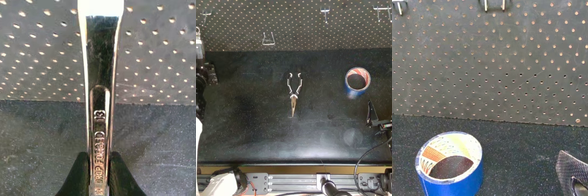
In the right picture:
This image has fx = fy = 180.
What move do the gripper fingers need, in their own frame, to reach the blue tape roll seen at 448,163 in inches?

left 1.8 inches, down 6.2 inches and forward 5.2 inches

